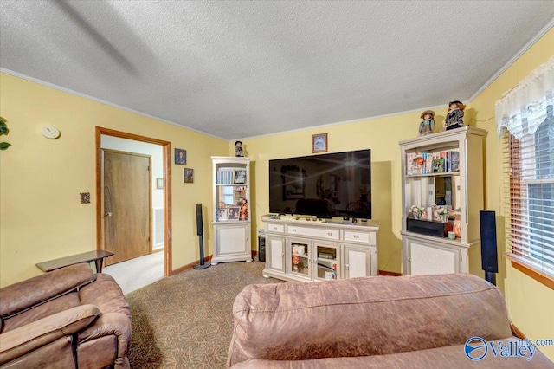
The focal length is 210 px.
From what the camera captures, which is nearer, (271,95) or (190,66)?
(190,66)

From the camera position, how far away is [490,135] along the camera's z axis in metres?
2.07

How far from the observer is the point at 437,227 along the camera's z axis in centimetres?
216

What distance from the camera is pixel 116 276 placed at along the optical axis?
10.4 feet

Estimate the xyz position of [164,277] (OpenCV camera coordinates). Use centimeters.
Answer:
(-169, 139, 308)

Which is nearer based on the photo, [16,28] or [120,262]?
[16,28]

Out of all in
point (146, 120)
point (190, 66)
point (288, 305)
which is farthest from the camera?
point (146, 120)

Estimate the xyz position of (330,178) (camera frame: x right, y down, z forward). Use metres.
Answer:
(0.73, -0.09, 2.81)

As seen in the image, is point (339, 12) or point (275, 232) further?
point (275, 232)

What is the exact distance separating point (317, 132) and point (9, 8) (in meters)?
3.18

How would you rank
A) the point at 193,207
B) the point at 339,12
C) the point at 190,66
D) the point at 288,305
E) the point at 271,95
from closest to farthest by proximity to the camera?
the point at 288,305, the point at 339,12, the point at 190,66, the point at 271,95, the point at 193,207

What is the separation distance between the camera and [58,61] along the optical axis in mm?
1656

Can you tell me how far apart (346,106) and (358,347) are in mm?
2563

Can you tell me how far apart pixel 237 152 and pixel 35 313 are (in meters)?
3.03

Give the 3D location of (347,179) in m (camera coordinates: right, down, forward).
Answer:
(0.92, -0.06, 2.68)

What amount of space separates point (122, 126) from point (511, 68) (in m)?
4.04

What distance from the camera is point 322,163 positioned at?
288 centimetres

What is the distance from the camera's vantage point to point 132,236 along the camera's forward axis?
395 cm

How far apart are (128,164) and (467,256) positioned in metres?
5.19

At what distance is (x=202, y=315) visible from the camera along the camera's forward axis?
2143 millimetres

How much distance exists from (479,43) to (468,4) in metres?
0.49

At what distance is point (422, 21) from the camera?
1.29 meters

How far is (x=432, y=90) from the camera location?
2.20 meters
